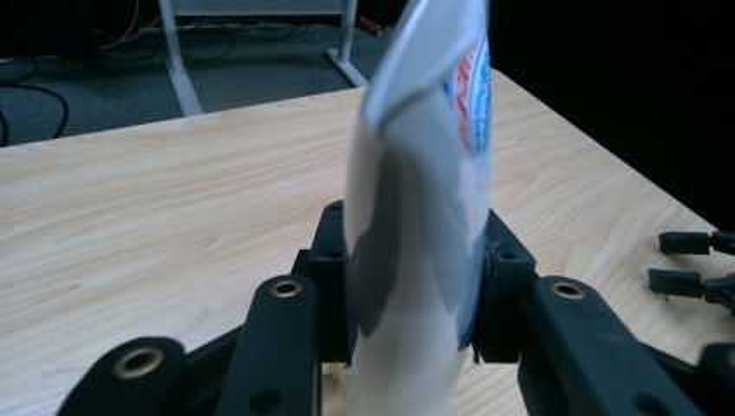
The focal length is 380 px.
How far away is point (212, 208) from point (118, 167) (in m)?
0.10

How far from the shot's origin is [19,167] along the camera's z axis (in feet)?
1.08

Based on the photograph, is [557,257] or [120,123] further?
[120,123]

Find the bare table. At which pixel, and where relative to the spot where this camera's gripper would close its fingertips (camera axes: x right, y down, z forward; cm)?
(175, 215), offset (-17.7, -0.1, 21.3)

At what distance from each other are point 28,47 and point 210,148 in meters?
1.57

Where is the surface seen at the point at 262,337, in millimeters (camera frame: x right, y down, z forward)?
(-17, 21, 61)

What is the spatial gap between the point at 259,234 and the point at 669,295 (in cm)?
40.1

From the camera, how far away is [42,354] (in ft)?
0.78

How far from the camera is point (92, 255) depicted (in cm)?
28.8

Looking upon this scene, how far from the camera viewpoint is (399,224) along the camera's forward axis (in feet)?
0.22

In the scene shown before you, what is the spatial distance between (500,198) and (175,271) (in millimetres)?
329

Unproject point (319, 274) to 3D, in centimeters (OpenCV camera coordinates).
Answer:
(-1.0, 1.4, 8.2)

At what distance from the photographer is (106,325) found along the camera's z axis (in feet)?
0.84

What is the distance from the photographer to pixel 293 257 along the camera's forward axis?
0.32m

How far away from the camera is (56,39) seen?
4.150 feet

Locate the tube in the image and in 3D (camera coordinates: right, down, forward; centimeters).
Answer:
(425, 215), at (1.0, 0.1, 6.6)

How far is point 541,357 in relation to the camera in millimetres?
71

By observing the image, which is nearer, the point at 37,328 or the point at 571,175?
the point at 37,328

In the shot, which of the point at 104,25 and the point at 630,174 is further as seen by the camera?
the point at 104,25
